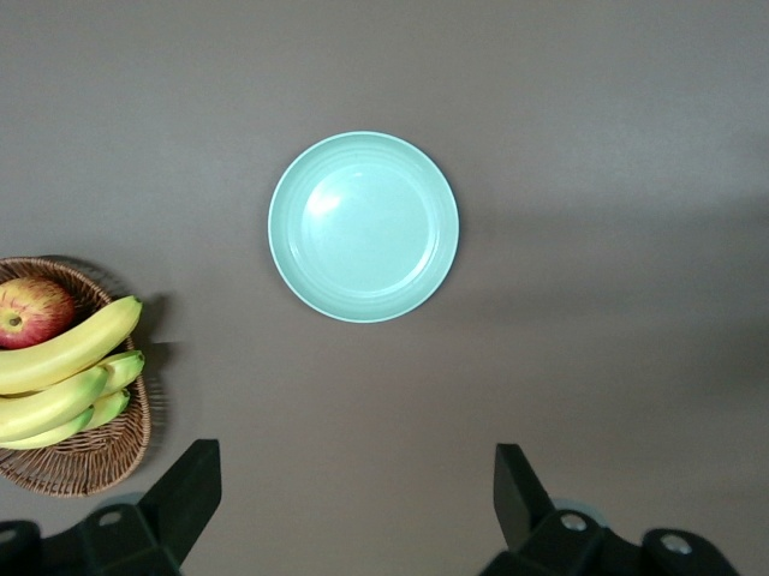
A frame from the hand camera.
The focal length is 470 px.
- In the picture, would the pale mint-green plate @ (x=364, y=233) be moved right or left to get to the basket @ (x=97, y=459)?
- left
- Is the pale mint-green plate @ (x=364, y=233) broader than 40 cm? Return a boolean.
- false
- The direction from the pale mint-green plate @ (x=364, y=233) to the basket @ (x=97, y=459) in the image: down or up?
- down
